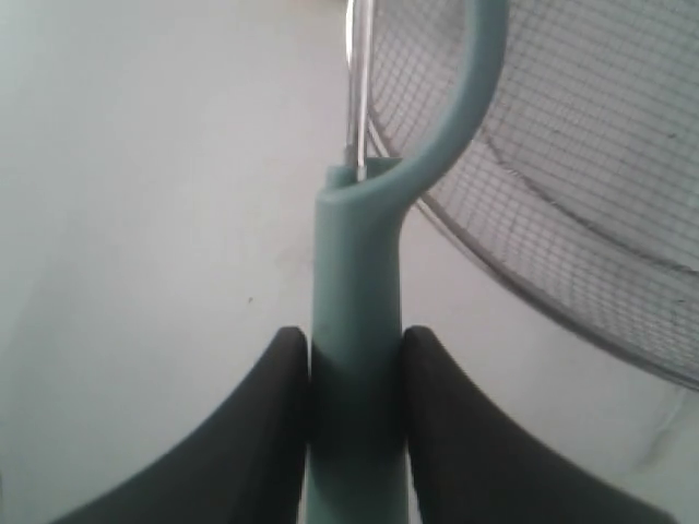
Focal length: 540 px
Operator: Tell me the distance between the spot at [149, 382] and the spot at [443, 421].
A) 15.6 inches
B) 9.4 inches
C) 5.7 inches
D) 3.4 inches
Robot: B
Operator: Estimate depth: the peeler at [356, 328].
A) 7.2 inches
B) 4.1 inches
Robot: B
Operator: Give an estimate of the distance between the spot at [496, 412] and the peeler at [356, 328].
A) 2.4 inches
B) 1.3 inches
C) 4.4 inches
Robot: B
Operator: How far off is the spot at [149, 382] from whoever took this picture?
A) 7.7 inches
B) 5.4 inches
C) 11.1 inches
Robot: C
